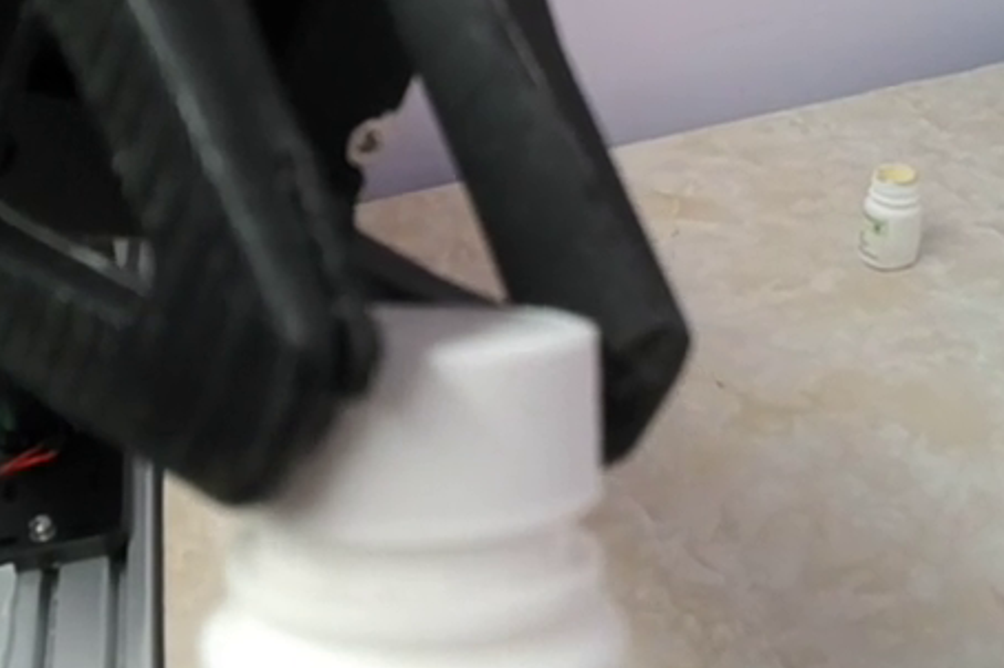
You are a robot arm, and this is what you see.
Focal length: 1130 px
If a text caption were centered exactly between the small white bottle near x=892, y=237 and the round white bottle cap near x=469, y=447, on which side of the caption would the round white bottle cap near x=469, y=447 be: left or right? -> Left
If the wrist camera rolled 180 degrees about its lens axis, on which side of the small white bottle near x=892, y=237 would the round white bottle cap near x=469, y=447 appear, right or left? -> Right
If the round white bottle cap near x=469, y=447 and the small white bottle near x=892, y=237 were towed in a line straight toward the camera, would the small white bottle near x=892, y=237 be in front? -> No
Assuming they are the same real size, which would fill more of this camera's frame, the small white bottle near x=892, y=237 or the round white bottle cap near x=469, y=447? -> The round white bottle cap
